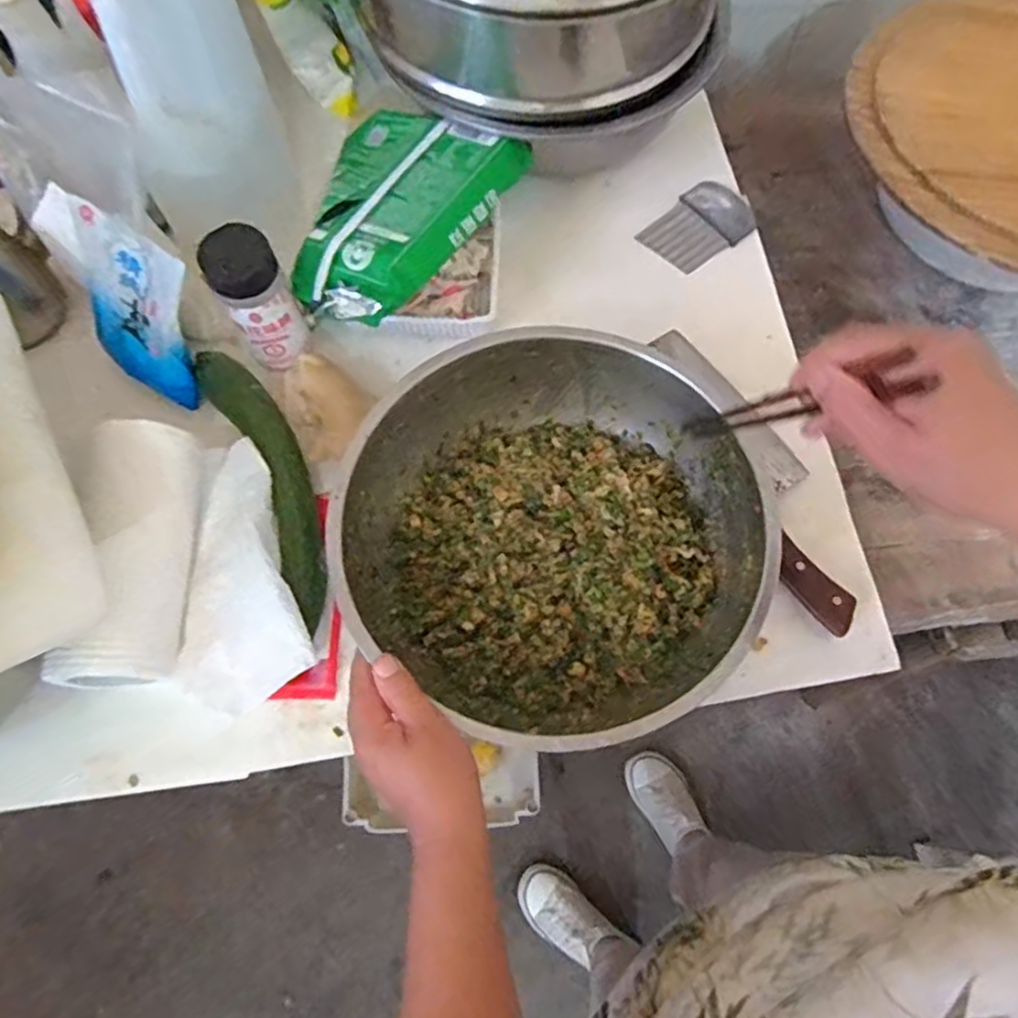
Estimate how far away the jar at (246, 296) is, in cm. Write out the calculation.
Edge pixels: (219, 227), (290, 368)
Actual size across the line of sight: about 13.4 cm
Size in the image = sqrt((290 - 219)^2 + (368 - 227)^2) = 158 px
Focal length: about 690 px
Distance from the camera = focal length * actual size / size in the image = 690 * 13.4 / 158 = 58.5 cm
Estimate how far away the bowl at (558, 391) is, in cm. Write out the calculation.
Edge pixels: (326, 538), (781, 538)
Actual size across the line of sight: about 34.6 cm
Size in the image = 781 - 326 = 455 px
Distance from the camera = focal length * actual size / size in the image = 690 * 34.6 / 455 = 52.5 cm
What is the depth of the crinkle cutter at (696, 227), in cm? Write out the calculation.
Edge pixels: (660, 258), (740, 194)
Actual size across the line of sight: about 10.5 cm
Size in the image = sqrt((740 - 660)^2 + (258 - 194)^2) = 102 px
Distance from the camera = focal length * actual size / size in the image = 690 * 10.5 / 102 = 71.0 cm
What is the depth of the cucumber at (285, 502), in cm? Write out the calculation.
Edge pixels: (205, 349), (322, 618)
Actual size across the line of sight: about 24.2 cm
Size in the image = sqrt((322 - 205)^2 + (618 - 349)^2) = 293 px
Distance from the camera = focal length * actual size / size in the image = 690 * 24.2 / 293 = 57.0 cm
